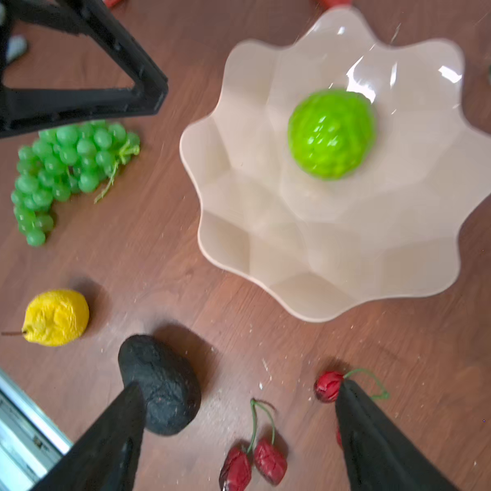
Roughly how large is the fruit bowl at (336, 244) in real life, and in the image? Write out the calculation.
Real span ≈ 23.7 cm
Edges: (198, 196), (475, 129)
Span in pixels = √((475 - 198)² + (196 - 129)²) = 285 px
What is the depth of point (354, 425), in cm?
8.1
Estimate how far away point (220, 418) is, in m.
0.269
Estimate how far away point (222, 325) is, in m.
0.285
